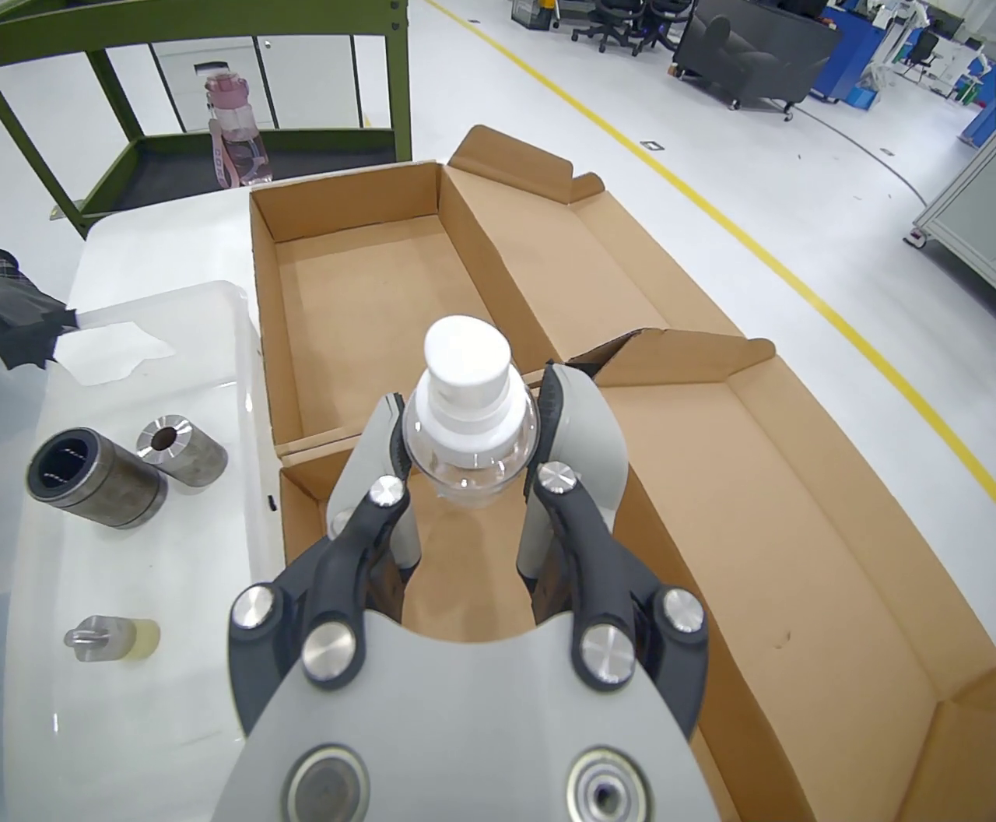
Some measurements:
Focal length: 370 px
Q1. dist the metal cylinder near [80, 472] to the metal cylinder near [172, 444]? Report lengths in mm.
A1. 54 millimeters

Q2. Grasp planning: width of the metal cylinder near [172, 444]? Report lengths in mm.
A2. 39 millimeters

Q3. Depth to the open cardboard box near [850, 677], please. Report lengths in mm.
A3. 209 millimeters

